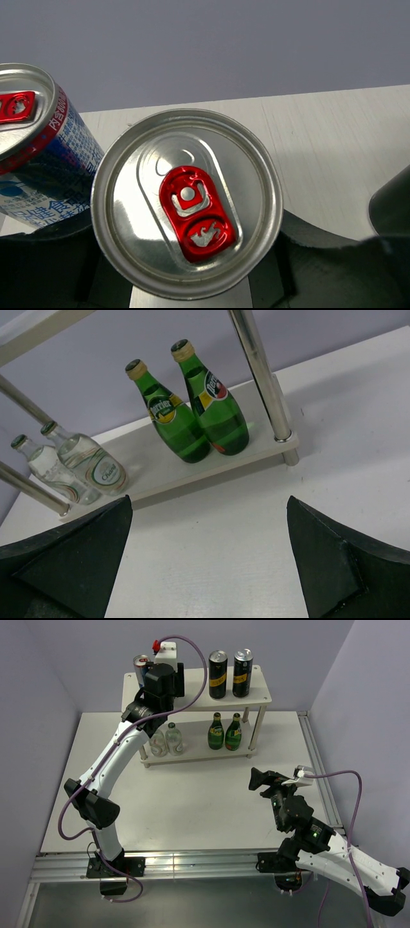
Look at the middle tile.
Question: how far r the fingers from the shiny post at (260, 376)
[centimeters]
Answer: 24.1 cm

